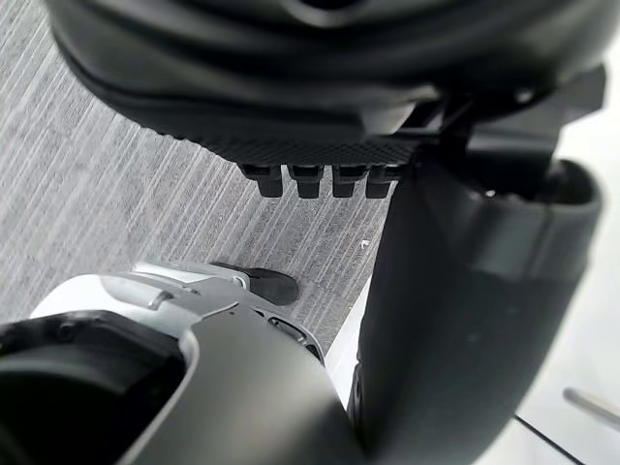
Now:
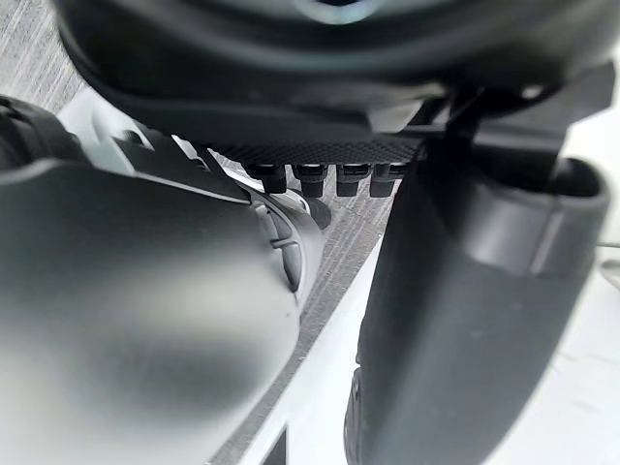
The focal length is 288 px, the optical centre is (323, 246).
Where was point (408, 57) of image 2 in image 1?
on the gripper
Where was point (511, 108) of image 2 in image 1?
on the gripper
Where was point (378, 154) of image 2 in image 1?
on the gripper
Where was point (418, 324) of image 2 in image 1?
on the gripper
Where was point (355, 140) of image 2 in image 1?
on the gripper
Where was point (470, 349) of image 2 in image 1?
moved
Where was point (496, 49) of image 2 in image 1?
on the gripper
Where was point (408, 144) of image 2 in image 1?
on the gripper
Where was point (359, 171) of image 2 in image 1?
on the gripper
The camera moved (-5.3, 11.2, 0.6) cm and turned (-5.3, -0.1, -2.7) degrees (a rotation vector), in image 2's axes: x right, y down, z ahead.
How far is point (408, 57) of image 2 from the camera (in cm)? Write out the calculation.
Match in image 1: it moves with the camera, so can't triangulate
Depth by eye ≈ 4.3 cm
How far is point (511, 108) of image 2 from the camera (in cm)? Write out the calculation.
Match in image 1: it moves with the camera, so can't triangulate
Depth by eye ≈ 4.7 cm
